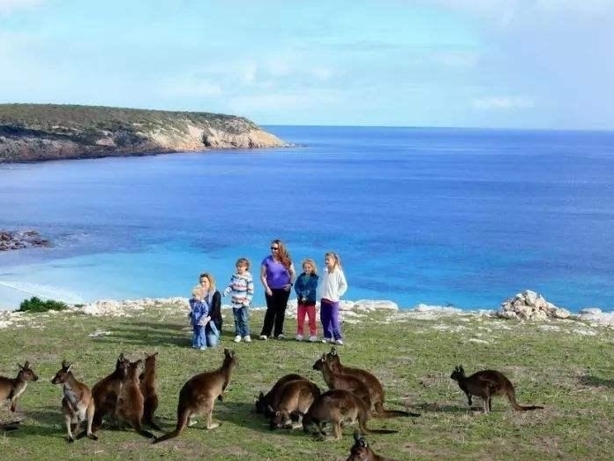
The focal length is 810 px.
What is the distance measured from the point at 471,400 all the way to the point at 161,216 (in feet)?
225

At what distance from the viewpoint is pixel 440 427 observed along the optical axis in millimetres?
10651

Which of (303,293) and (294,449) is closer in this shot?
(294,449)

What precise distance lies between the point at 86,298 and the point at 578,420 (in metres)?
32.3

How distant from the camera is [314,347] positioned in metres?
16.0

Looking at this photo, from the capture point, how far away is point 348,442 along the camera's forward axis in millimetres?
9946

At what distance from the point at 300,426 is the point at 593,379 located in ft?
17.6

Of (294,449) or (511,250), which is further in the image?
(511,250)

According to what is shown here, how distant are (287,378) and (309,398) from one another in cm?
59

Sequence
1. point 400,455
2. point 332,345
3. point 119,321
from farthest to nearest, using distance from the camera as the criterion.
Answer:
point 119,321 → point 332,345 → point 400,455

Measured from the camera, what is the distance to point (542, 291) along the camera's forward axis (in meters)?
44.8

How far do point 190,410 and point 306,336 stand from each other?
709cm

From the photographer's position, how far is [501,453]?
9.72 metres

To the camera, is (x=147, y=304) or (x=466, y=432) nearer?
(x=466, y=432)

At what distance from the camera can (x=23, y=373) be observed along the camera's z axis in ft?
35.2

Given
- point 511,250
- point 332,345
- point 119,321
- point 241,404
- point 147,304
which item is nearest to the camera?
point 241,404

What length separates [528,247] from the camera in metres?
61.0

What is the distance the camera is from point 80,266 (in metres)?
50.6

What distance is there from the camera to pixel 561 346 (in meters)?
16.1

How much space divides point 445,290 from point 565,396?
3361 centimetres

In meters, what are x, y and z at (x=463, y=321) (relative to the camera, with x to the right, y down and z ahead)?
(3.82, 2.23, 19.75)

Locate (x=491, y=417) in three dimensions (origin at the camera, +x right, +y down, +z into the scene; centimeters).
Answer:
(252, 255, 1105)

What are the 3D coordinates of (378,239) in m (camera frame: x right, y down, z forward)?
(5.73, 0.75, 65.26)
